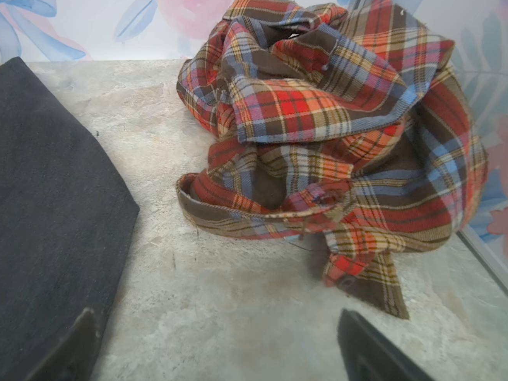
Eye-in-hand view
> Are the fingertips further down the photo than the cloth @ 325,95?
yes
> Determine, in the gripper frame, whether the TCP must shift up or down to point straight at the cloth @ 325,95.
up
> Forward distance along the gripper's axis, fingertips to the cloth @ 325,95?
119 mm
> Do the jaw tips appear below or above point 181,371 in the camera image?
above
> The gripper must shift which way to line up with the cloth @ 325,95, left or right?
right
